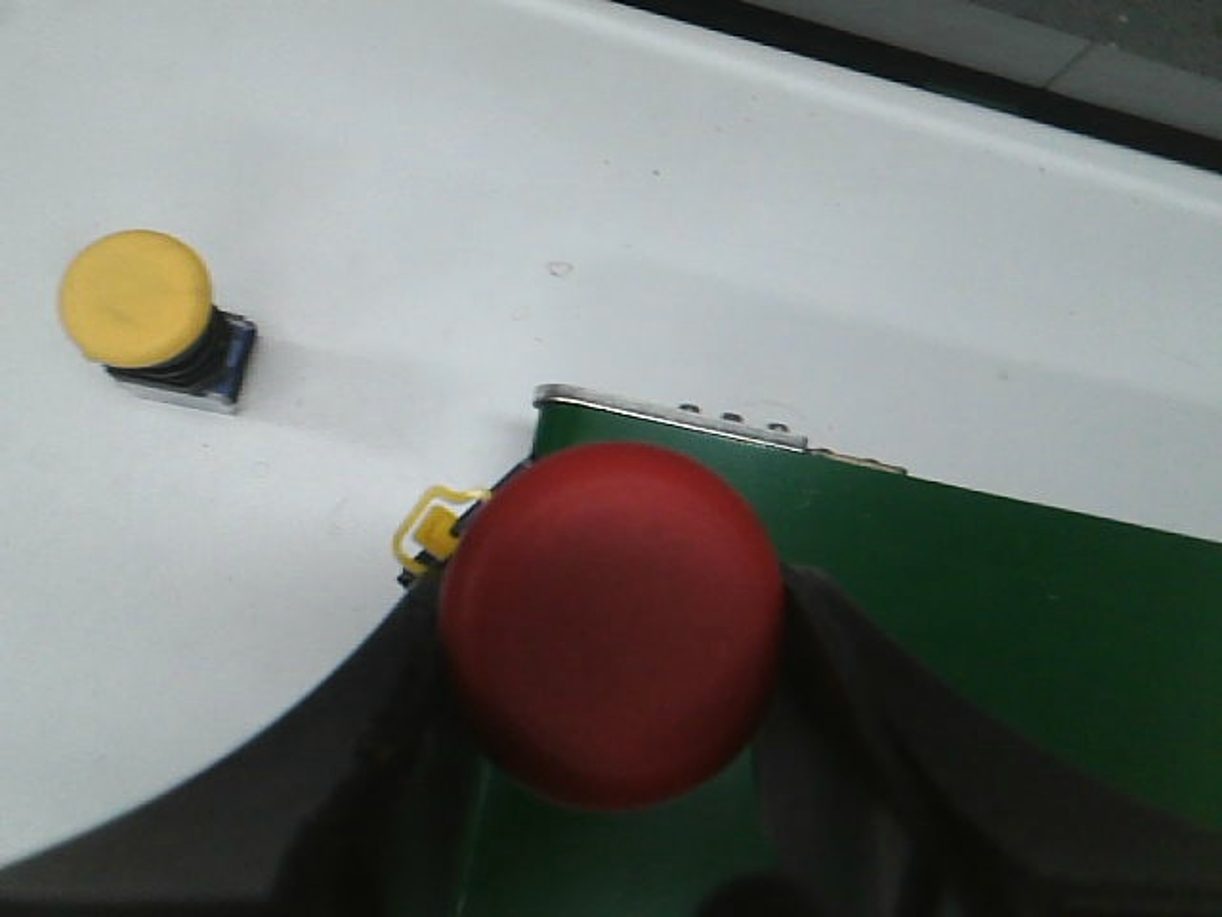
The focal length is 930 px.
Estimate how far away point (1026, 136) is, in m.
0.401
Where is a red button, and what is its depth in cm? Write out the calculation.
Pixel: (613, 597)
Edge pixels: (611, 444), (611, 807)
Span in the image = 807 - 444 = 363 px
True span ≈ 4.0 cm
Distance from the camera = focal length * true span / span in the image = 930 * 4.0 / 363 = 10.2 cm
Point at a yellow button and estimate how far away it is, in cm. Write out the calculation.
Pixel: (138, 287)
Edge pixels: (135, 232), (135, 367)
Span in the image = 367 - 232 = 135 px
True span ≈ 3.7 cm
Distance from the camera = focal length * true span / span in the image = 930 * 3.7 / 135 = 25.5 cm
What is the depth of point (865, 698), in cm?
8.7
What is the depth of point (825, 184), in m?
0.380
